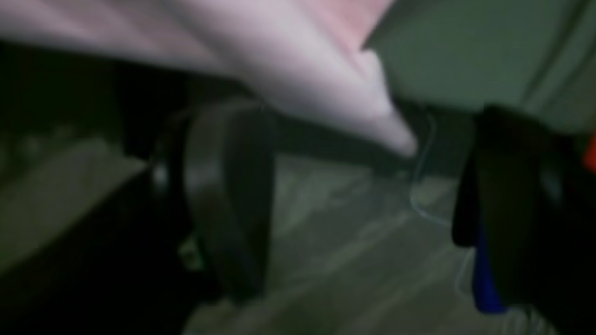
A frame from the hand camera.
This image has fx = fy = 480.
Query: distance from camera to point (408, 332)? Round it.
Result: 1.33 m
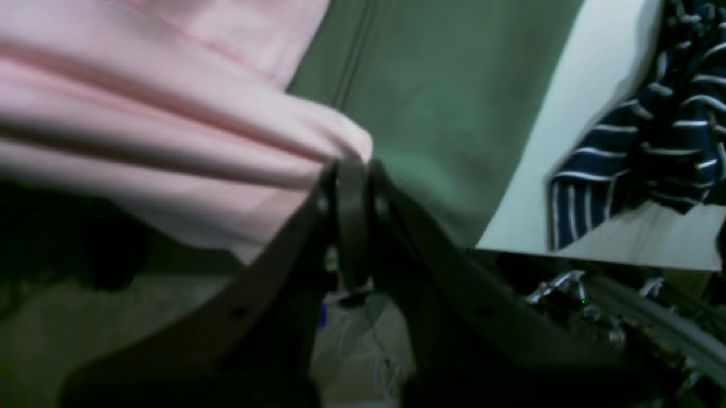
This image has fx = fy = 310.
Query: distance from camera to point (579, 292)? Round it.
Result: 0.59 m
